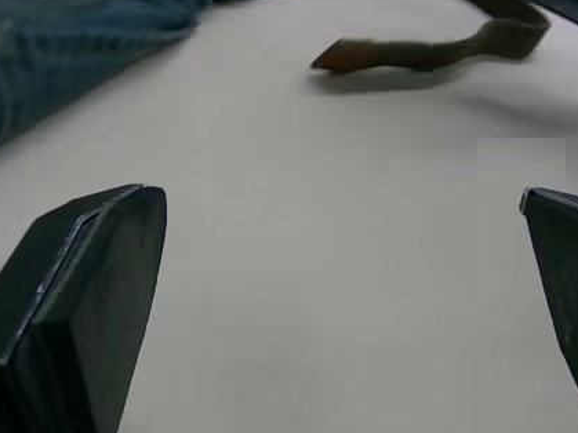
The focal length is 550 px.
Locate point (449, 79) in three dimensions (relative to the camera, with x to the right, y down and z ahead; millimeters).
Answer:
(98, -84, 330)

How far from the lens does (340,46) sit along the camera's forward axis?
0.278 meters

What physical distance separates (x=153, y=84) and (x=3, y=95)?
0.070 m

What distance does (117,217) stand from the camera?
0.075 m

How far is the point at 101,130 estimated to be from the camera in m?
0.194

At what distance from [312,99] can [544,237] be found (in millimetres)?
173

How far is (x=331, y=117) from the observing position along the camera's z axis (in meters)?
0.246

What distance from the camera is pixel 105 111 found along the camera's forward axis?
20.4 cm

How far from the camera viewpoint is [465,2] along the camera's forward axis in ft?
1.540

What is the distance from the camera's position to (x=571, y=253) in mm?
83

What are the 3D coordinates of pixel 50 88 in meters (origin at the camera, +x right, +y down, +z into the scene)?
(-0.084, -0.045, 0.192)

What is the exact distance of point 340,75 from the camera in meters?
0.288

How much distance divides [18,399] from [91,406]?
0.034 feet

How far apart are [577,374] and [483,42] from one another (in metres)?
0.315

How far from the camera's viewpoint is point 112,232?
2.84 inches

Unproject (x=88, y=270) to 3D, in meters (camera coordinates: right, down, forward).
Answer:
(-0.024, 0.007, 0.066)
